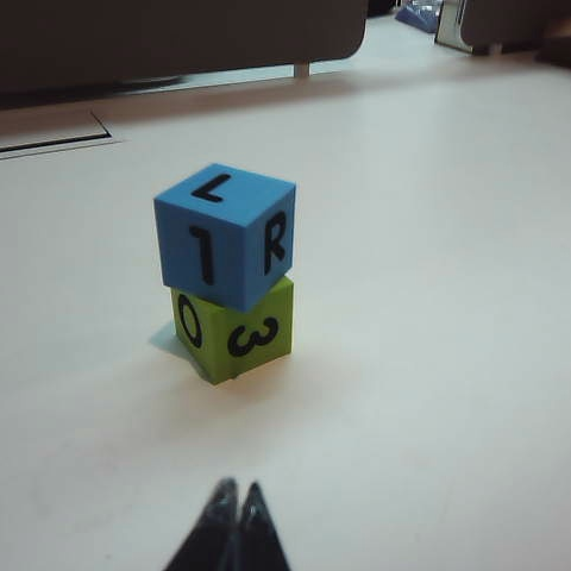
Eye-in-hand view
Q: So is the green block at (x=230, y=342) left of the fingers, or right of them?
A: left
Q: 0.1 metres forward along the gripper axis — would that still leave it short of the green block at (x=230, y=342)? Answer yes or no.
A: yes
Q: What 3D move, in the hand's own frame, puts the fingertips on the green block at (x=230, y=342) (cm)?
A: 2.6 centimetres to the left, 8.2 centimetres down, 16.7 centimetres forward
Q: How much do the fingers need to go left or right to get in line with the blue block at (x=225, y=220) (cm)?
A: 2.3 centimetres to the left
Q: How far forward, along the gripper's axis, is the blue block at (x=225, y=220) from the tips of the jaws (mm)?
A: about 157 millimetres
